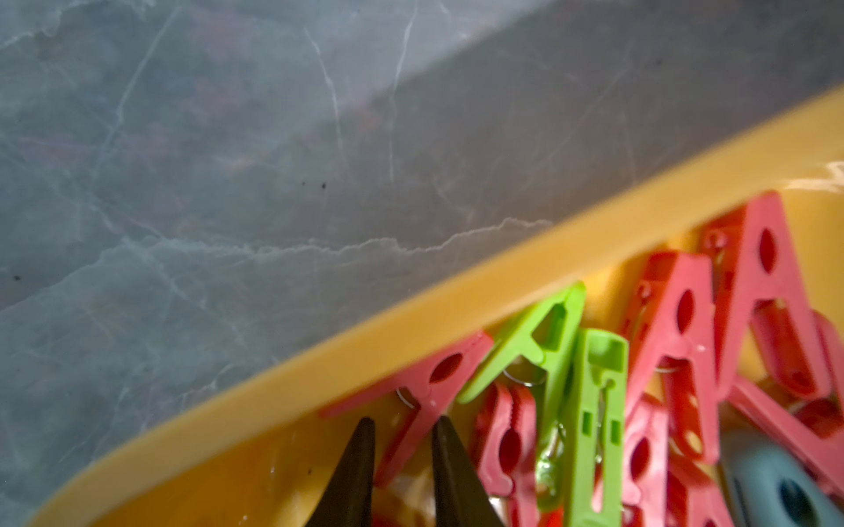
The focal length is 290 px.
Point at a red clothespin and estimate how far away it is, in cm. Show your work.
Pixel: (666, 326)
Opposite edges: (663, 252), (673, 438)
Size in the image = √((673 − 663)² + (438 − 252)²) = 186 px
Actual size ≈ 4.9 cm
Distance from the camera = focal length × actual size ÷ size in the image = 290 × 4.9 ÷ 186 = 7.6 cm
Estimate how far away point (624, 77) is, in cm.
9.5
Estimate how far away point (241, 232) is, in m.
0.102
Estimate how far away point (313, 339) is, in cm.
10.1
